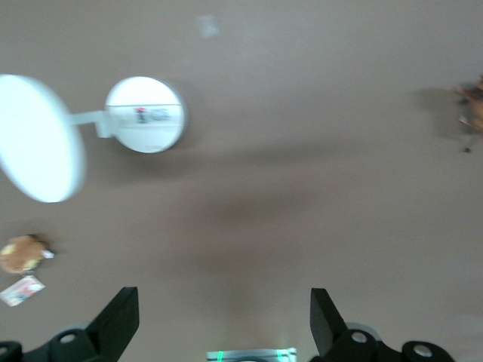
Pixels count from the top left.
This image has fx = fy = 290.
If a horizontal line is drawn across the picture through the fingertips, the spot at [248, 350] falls below it.
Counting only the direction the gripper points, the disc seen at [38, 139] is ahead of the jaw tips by 10.5 centimeters.
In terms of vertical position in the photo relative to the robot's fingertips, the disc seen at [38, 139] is further up.
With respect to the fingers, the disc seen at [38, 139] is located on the left.
